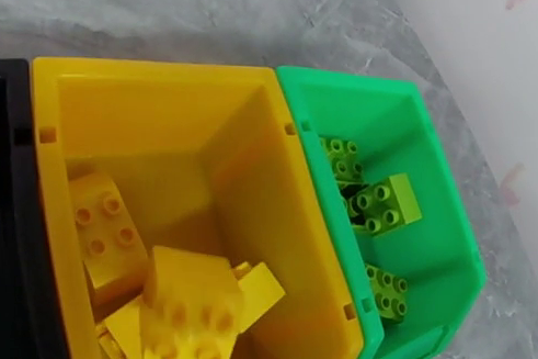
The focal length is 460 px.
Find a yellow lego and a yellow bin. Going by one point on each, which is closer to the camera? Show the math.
Yellow lego: at (112, 248), depth ≈ 20.7 cm
Yellow bin: at (197, 144), depth ≈ 26.5 cm
Comparison: 20.7 < 26.5
Closer: yellow lego
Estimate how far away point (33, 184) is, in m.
0.146
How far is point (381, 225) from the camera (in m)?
0.281
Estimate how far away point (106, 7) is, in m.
0.290
